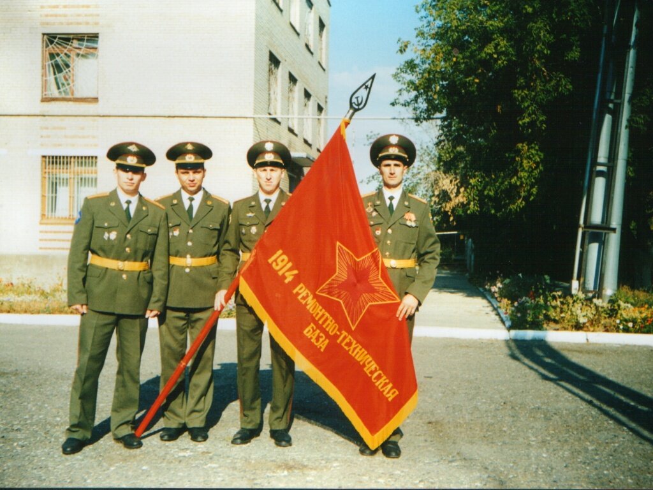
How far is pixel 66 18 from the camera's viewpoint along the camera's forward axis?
1688 cm

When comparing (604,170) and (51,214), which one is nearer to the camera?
(604,170)

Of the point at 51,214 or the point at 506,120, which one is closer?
the point at 506,120

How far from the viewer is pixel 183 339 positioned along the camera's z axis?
4.78 meters

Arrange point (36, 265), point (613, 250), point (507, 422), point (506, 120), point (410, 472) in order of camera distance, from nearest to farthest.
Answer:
point (410, 472), point (507, 422), point (613, 250), point (506, 120), point (36, 265)

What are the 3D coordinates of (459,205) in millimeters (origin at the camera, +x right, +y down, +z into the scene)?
(4100, -1229, 19703)

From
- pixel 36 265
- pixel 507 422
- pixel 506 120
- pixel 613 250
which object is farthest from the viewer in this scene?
pixel 36 265

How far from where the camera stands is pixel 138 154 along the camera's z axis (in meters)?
4.61

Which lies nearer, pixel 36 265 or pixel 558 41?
pixel 558 41

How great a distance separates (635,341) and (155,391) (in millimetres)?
6836

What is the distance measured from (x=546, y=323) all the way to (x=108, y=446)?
7.71m

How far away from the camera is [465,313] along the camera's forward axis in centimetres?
1219

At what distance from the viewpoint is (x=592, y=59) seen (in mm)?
12297

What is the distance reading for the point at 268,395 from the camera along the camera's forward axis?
19.9 feet

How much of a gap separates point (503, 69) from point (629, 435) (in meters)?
9.84

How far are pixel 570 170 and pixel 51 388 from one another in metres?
10.9

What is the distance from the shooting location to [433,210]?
28.0 meters

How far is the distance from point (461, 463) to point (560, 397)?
224cm

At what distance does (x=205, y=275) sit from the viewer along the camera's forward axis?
4750mm

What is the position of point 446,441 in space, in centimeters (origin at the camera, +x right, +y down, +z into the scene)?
(90, 147, 477)

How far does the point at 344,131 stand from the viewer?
4562 millimetres

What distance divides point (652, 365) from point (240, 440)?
216 inches

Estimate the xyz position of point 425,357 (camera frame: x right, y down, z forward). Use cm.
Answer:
(126, 144, 818)
